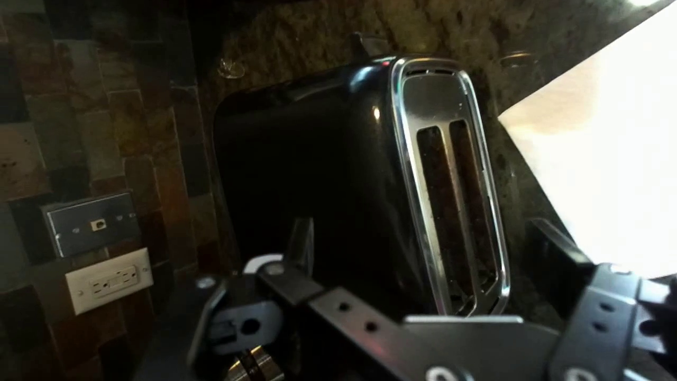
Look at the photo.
(1) How wide does the metal plate near (x=90, y=224) measure in mm?
Solution: 77 millimeters
(2) how far the metal plate near (x=90, y=224) from the outlet near (x=113, y=278)
Give it in mm.
Solution: 102 millimeters
